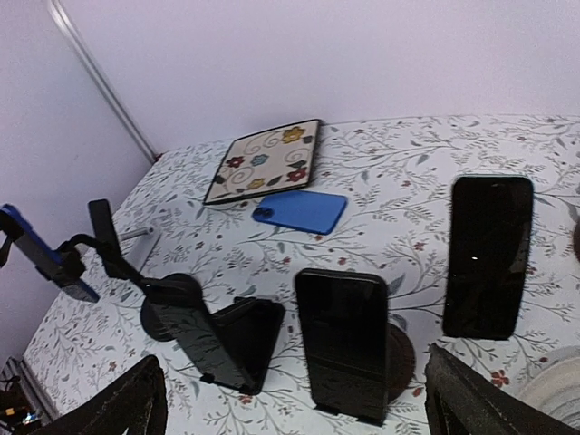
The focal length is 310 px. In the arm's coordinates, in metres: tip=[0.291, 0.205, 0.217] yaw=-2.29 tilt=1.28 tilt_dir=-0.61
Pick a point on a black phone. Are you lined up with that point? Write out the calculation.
Black phone: pixel (492, 207)
Where the gripper would land if it went straight down: (378, 429)
Offset right in the image: about 0.132 m
Offset up in the image: about 0.118 m
Image right, in the arm's axes = (cos(yaw), sin(yaw)) = (cos(-2.29), sin(-2.29)) = (-0.659, -0.752)
Image up, in the arm's axes = (-sin(yaw), cos(yaw)) = (0.752, -0.659)
Move = offset right * image right + offset up * image up = 0.132 * (-0.659, -0.752) + 0.118 * (0.752, -0.659) = (0.002, -0.177) m
Goal = tip + move = (0.291, 0.205) + (0.002, -0.177) = (0.293, 0.028) m
Distance to move = sqrt(0.002^2 + (-0.177)^2) = 0.177 m
Lined up (within 0.02 m)? 0.177 >= 0.02, so no
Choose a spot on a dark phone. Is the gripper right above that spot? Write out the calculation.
Dark phone: pixel (341, 304)
Where the gripper would land if it went straight down: (378, 429)
Offset right in the image: about 0.002 m
Offset up in the image: about 0.077 m
Image right, in the arm's axes = (cos(yaw), sin(yaw)) = (cos(-2.29), sin(-2.29)) = (-0.659, -0.752)
Image up, in the arm's axes = (-sin(yaw), cos(yaw)) = (0.752, -0.659)
Move = offset right * image right + offset up * image up = 0.002 * (-0.659, -0.752) + 0.077 * (0.752, -0.659) = (0.057, -0.052) m
Goal = tip + move = (0.291, 0.205) + (0.057, -0.052) = (0.348, 0.153) m
Distance to move = sqrt(0.057^2 + (-0.052)^2) = 0.077 m
Lined up (within 0.02 m)? 0.077 >= 0.02, so no
